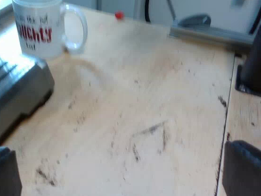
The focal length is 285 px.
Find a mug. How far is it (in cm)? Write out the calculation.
Position in the image: (39, 22)
Opposite edges: (17, 26), (82, 13)
Size in pixels = sqrt((82 - 17)^2 + (26 - 13)^2) = 66 px
True size ≈ 10.9 cm
Distance from the camera = focal length * true size / size in pixels = 285 * 10.9 / 66 = 47.1 cm
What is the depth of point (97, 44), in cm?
55.3
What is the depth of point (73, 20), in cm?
62.7
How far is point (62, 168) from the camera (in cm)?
32.8
